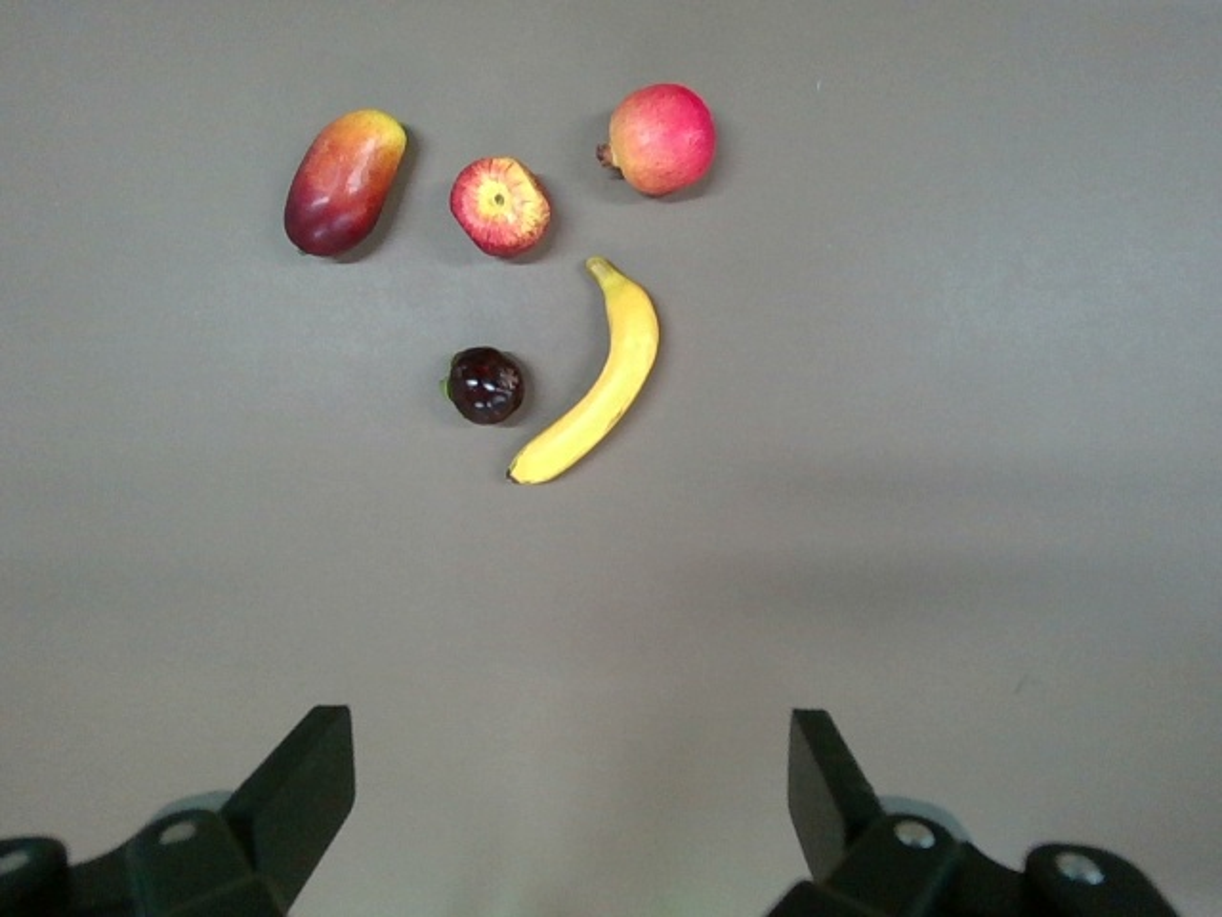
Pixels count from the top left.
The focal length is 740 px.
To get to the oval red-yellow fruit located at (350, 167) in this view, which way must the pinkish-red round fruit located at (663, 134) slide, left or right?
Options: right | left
left
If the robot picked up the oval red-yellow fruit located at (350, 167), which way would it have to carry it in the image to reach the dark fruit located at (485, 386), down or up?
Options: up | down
down
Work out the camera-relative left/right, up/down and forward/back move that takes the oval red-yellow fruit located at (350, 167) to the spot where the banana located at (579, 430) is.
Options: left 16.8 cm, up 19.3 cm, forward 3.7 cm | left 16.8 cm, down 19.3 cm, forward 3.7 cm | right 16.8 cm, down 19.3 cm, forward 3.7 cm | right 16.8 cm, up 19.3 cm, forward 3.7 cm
right 16.8 cm, down 19.3 cm, forward 3.7 cm
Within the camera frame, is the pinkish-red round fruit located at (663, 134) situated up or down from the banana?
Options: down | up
up
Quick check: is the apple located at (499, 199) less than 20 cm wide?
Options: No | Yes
Yes
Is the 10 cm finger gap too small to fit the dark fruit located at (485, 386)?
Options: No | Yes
No
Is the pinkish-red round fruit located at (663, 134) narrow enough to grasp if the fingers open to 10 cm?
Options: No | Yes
Yes
